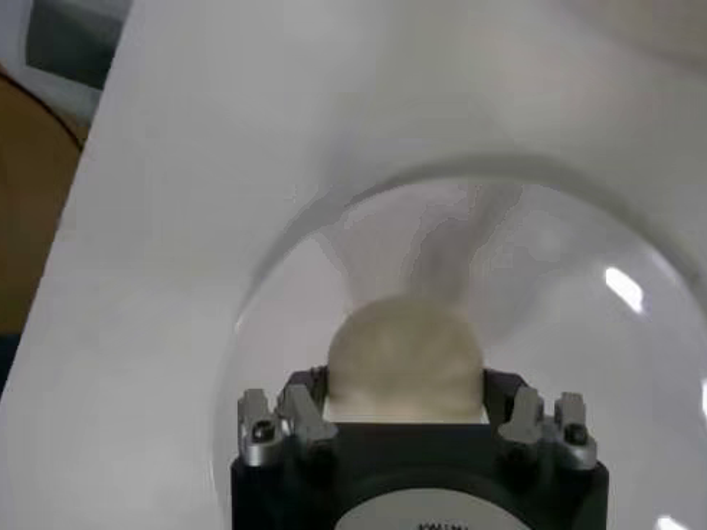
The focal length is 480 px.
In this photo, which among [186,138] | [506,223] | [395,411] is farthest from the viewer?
[186,138]

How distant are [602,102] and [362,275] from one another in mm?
188

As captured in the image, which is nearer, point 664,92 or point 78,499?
point 664,92

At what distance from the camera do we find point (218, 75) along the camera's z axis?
1.031 feet

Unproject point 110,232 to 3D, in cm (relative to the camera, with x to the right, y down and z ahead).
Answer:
(-15.8, -2.1, 31.9)

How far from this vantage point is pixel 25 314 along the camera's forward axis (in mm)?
1194

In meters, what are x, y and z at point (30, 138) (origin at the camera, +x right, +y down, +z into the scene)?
(-0.768, -0.301, 1.183)

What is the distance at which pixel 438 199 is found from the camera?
28.2cm

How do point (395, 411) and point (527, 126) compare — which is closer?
point (395, 411)

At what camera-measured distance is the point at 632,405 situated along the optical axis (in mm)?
290

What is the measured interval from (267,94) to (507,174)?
16.3 centimetres

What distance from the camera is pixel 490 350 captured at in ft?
0.98

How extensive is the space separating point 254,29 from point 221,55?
1.07 inches

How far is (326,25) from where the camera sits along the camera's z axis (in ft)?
1.01

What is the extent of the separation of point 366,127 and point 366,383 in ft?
0.54

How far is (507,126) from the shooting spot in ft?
0.98

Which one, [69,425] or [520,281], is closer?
[520,281]

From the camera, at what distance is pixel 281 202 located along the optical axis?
31.1 centimetres

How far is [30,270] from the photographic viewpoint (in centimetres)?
119.2

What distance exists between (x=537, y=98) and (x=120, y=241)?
11.20 inches

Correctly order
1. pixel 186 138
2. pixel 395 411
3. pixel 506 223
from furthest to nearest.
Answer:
1. pixel 186 138
2. pixel 506 223
3. pixel 395 411

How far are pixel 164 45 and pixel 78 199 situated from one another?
0.376 feet

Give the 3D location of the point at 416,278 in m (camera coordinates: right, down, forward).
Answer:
(0.040, 0.009, 0.298)
